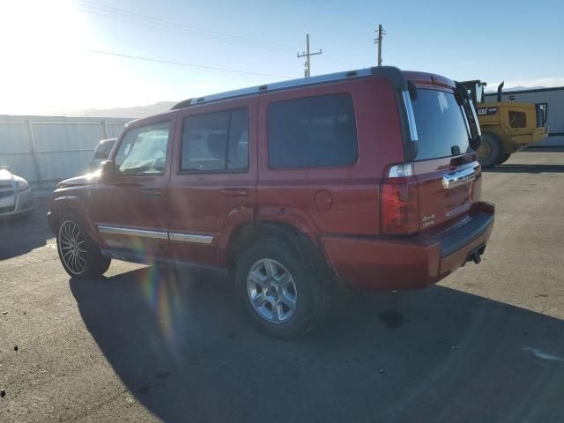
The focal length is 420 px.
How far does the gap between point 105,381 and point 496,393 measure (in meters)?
2.64

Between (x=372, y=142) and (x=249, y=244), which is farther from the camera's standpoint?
(x=249, y=244)

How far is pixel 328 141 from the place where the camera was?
10.1 feet

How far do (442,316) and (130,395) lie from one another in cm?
265

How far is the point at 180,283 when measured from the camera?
197 inches

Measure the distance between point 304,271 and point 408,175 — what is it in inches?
42.2

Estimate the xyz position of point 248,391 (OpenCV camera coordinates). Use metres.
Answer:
(-0.23, 1.20, 2.79)

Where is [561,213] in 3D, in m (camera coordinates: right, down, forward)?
(5.04, 0.04, 7.55)

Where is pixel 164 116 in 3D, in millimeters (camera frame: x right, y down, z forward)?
(-1186, -955, 4227)

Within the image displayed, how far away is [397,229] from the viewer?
2838mm

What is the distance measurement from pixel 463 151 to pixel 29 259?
628cm

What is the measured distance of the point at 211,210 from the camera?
147 inches

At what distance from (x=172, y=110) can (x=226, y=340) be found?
230 cm

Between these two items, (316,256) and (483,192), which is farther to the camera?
(483,192)

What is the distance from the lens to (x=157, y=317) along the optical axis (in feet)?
13.2

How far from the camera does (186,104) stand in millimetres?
4133

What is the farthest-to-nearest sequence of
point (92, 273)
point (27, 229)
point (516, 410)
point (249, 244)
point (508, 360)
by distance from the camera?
point (27, 229)
point (92, 273)
point (249, 244)
point (508, 360)
point (516, 410)

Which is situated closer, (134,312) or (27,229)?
(134,312)

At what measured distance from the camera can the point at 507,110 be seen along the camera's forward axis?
48.0 feet

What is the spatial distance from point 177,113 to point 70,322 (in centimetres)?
227

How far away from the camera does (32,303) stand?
180 inches

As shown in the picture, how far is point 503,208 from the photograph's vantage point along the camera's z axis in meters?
8.29

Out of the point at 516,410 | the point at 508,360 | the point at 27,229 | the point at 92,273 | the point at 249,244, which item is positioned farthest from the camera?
the point at 27,229
